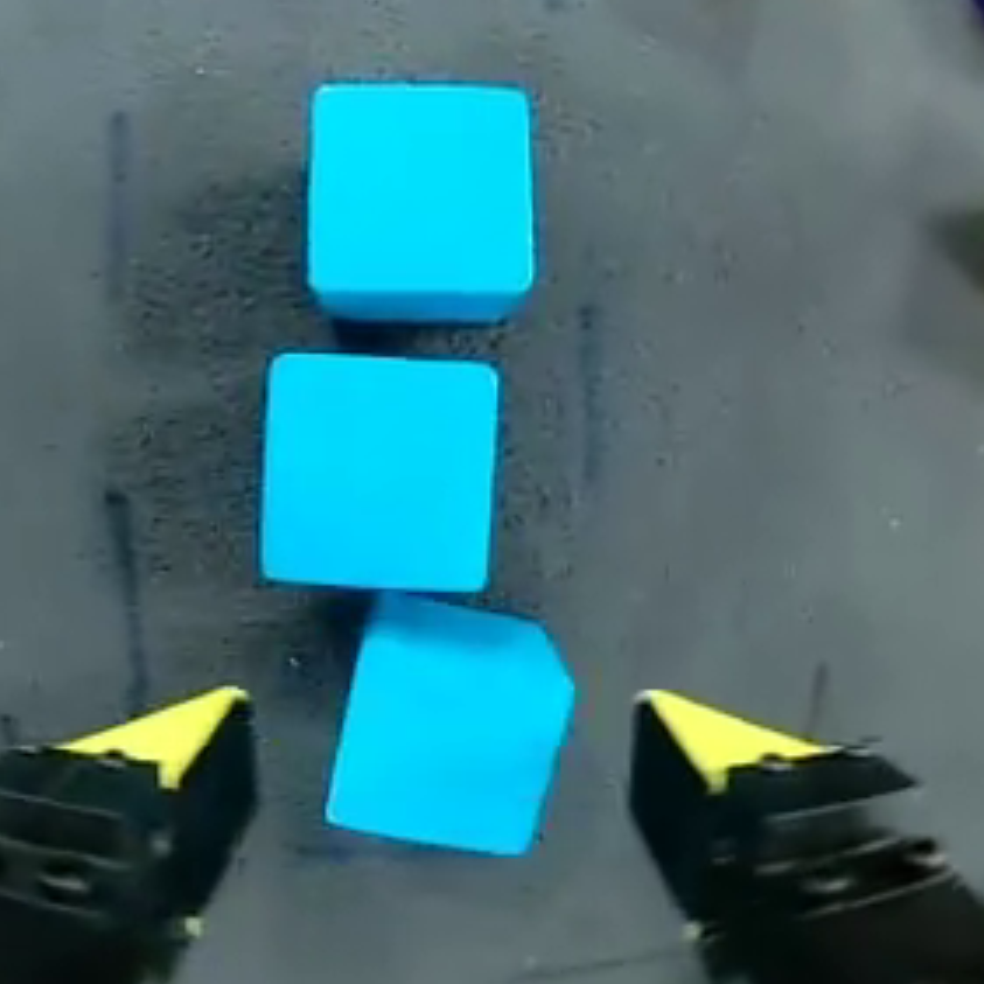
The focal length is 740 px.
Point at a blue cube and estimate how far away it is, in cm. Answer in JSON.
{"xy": [418, 208], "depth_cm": 9.4}
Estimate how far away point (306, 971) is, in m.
0.12
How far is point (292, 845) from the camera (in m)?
0.12
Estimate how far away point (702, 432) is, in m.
0.13
